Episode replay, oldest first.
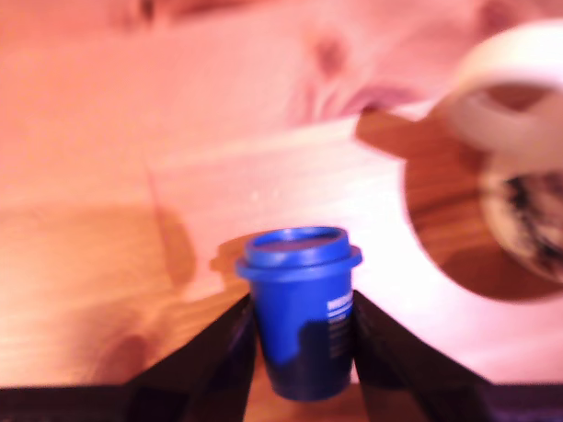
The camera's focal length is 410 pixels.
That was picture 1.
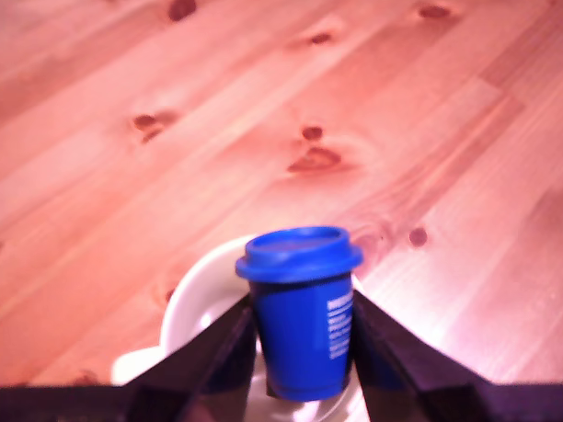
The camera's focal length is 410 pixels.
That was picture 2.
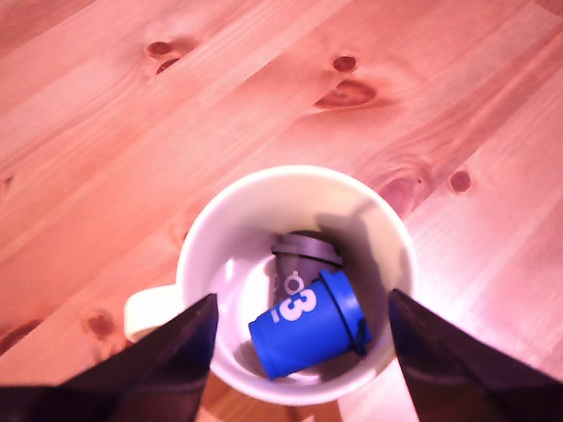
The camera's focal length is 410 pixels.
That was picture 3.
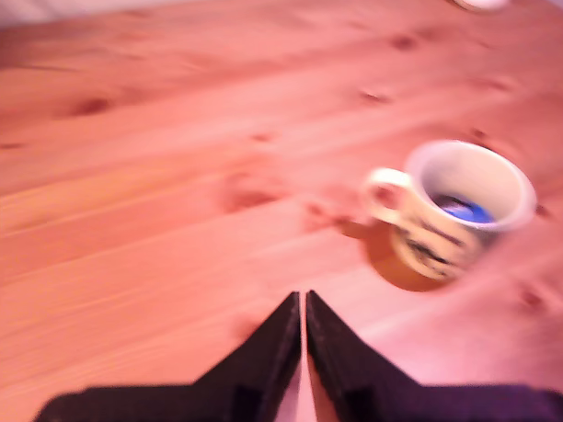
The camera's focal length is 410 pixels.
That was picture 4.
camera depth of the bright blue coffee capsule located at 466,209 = 342 mm.
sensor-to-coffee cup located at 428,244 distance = 334 mm.
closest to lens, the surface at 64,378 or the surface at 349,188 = The surface at 64,378.
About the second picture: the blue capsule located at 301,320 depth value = 105 mm.
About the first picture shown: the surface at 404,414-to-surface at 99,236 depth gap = 103 mm.
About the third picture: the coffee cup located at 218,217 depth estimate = 157 mm.
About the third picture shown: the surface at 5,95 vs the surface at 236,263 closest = The surface at 236,263.
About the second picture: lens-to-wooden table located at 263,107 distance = 331 mm.
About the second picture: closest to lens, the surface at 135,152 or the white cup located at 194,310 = The white cup located at 194,310.
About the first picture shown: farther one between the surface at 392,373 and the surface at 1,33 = The surface at 1,33.
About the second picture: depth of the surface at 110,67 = 363 mm.
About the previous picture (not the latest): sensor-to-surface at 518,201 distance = 231 mm.
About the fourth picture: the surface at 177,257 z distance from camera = 369 mm.
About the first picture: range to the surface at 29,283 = 179 mm.
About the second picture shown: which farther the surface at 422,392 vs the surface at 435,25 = The surface at 435,25.
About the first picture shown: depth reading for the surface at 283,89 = 191 mm.
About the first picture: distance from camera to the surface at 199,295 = 178 mm.
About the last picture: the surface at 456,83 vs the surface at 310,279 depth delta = 246 mm.
